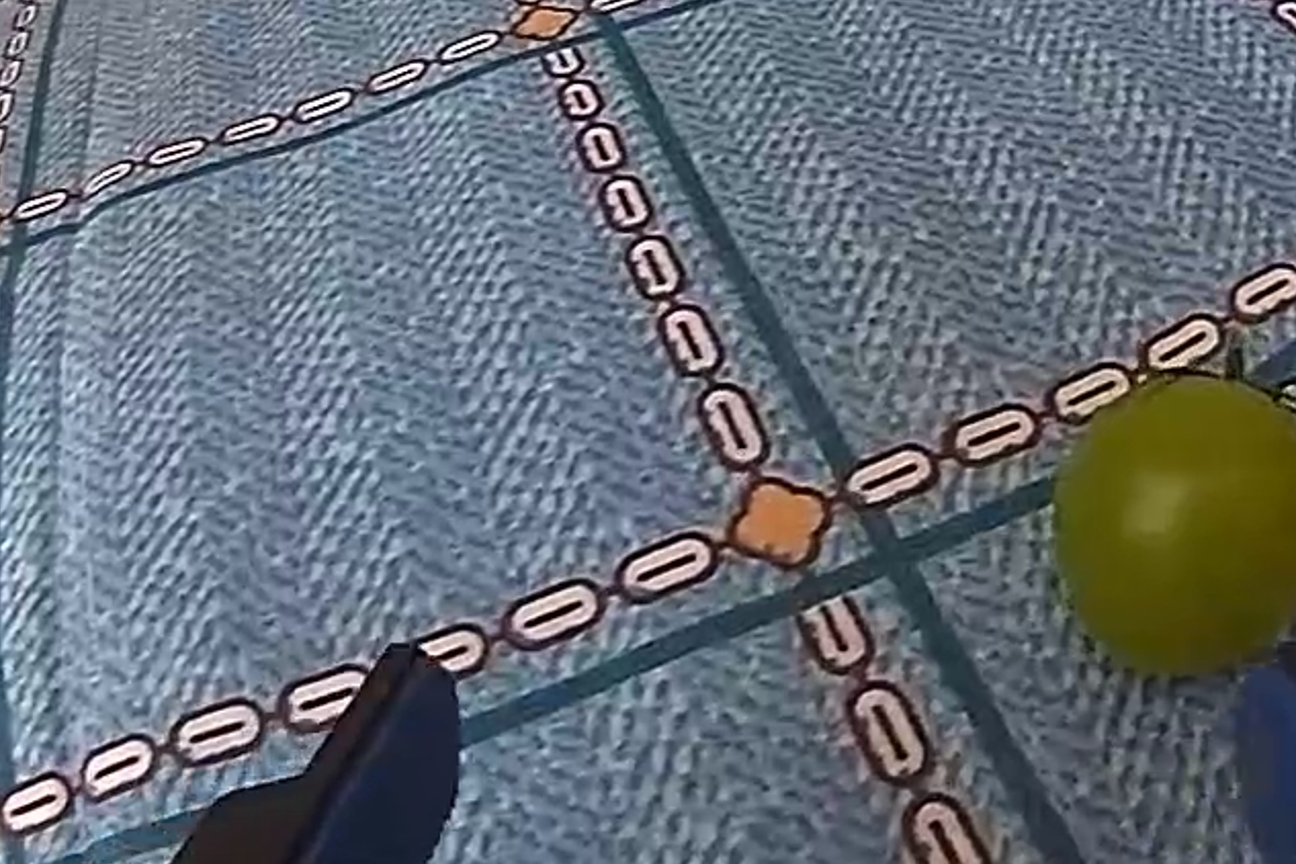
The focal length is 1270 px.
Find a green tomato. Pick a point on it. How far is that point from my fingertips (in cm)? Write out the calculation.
Where the fingertips would meet: pixel (835, 668), depth ≈ 13.1 cm
Green tomato: pixel (1194, 525), depth ≈ 12.9 cm
Forward = object depth - fingertip depth = 12.9 - 13.1 = -0.2 cm
Right of the fingertips ≈ 3.8 cm
Down from the fingertips ≈ -1.5 cm
Total distance = sqrt(forward^2 + right^2 + down^2) = sqrt((-0.2)^2 + 3.8^2 + (-1.5)^2) = 4.1 cm
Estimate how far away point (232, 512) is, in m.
0.17
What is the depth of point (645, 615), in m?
0.15
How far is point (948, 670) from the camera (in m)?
0.15
